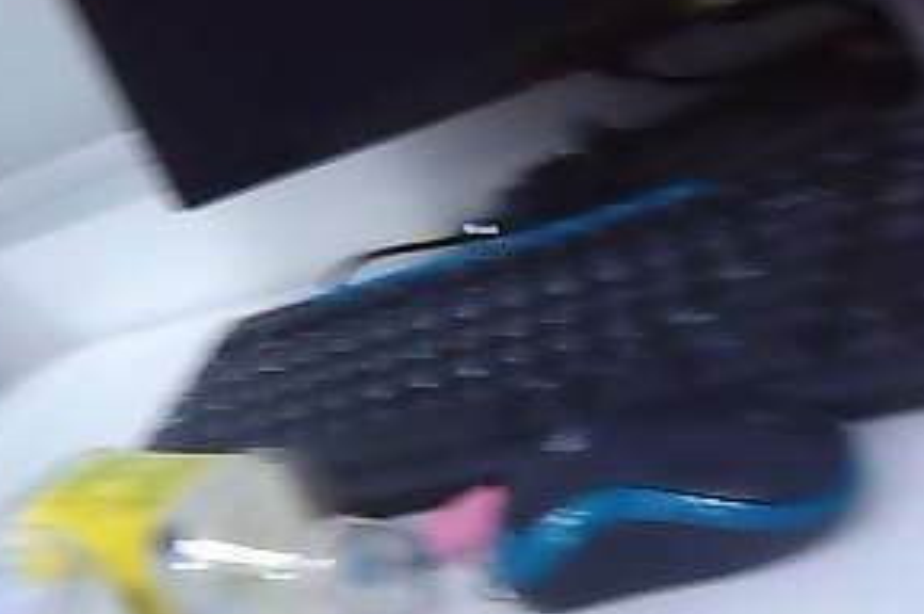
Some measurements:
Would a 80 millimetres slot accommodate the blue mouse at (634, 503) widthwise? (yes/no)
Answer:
yes
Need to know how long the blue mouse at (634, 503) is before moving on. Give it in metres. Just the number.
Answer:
0.087
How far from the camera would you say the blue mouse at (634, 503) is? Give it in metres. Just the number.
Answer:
0.353
